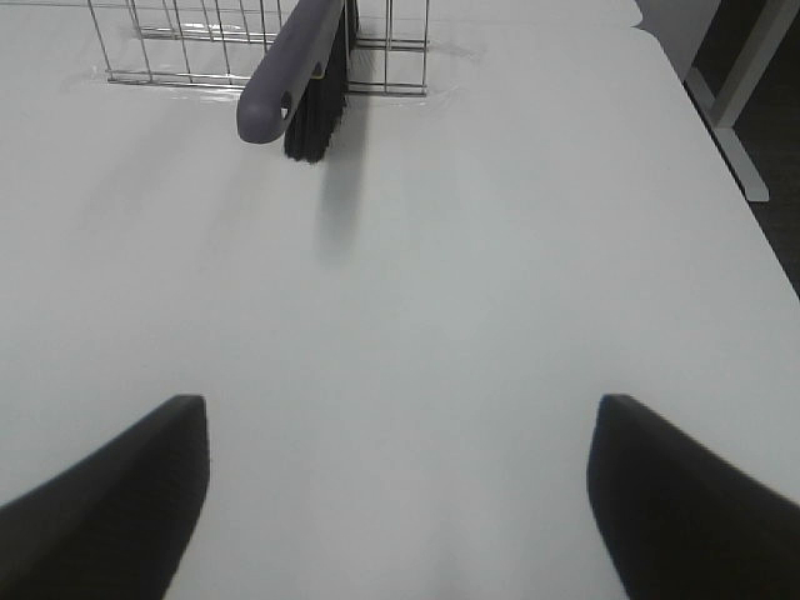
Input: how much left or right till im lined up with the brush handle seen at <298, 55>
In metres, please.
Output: Roughly 0.057 m left for the brush handle seen at <298, 55>.
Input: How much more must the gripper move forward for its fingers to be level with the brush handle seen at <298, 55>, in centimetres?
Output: Looks like 31.7 cm.
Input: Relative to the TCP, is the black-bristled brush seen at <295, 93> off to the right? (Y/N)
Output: N
